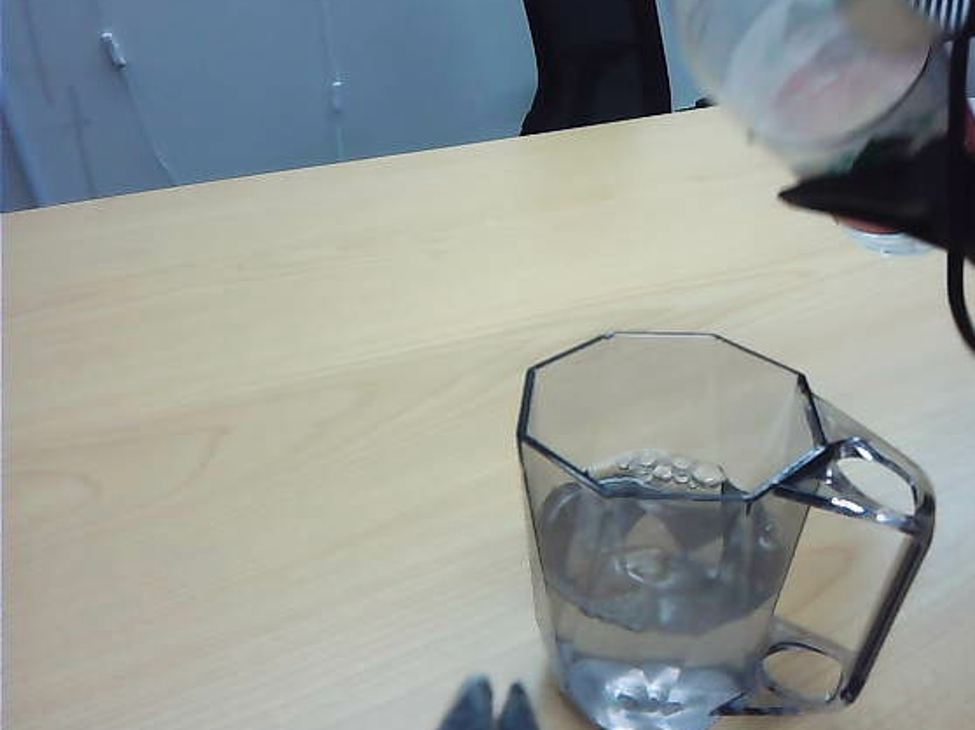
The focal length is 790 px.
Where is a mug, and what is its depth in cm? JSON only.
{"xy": [699, 533], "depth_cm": 18.6}
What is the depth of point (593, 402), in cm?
23.6
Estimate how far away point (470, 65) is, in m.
1.914
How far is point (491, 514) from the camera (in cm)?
32.4
